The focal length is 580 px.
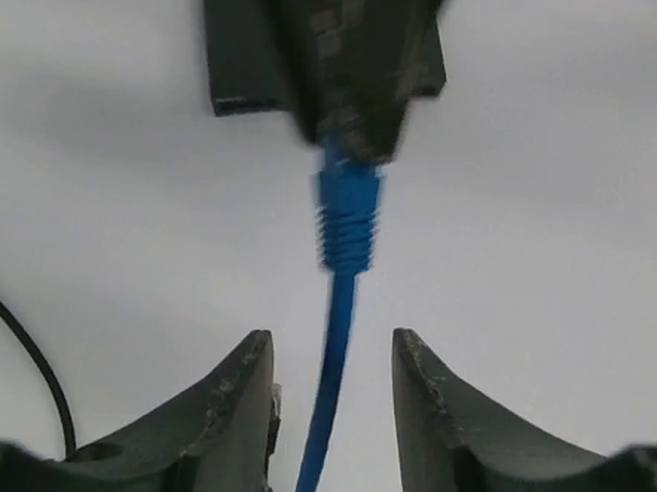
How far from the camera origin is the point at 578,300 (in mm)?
385

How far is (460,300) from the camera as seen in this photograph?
15.01 inches

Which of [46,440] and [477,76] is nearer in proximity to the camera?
[46,440]

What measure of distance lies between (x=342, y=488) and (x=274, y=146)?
0.23m

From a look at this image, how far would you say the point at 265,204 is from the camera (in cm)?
39.3

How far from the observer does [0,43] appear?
416mm

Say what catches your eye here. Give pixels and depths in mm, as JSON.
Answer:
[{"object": "plug", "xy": [348, 220], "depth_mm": 119}]

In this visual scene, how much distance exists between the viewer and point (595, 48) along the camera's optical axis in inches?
17.05

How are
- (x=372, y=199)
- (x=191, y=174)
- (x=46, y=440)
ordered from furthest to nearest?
(x=191, y=174) → (x=46, y=440) → (x=372, y=199)

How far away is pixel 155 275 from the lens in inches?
14.87

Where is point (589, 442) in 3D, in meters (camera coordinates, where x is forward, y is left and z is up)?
(0.361, -0.167, -0.126)

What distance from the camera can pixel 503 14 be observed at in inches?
17.20

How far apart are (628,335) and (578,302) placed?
0.128 ft

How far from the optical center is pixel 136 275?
1.238 ft

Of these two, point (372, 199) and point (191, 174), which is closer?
point (372, 199)

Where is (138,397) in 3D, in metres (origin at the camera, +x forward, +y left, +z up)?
(0.358, 0.118, -0.095)

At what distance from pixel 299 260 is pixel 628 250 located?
0.23 meters

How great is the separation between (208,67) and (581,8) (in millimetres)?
281
